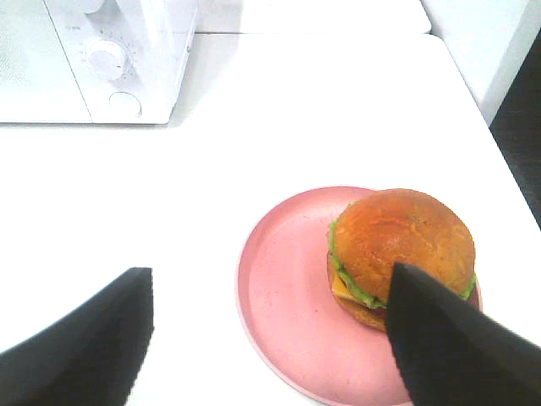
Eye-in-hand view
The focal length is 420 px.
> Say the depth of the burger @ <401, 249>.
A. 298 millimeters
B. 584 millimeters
A
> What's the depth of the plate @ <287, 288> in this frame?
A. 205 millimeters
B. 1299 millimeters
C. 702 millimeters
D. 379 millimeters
D
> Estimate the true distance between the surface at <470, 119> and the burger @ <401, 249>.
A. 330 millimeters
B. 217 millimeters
A
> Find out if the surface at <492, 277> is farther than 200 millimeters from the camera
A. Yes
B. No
A
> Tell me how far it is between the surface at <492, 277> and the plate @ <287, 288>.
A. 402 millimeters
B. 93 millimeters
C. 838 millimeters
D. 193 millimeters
D
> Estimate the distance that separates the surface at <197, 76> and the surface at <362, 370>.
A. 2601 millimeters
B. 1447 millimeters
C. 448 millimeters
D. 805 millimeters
C
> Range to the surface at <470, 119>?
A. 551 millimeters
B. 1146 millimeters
A
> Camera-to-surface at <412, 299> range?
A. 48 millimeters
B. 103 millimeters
B
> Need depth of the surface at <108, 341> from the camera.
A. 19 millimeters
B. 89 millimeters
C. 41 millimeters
B
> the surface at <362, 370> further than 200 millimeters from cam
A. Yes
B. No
A
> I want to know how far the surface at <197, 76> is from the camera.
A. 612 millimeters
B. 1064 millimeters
A
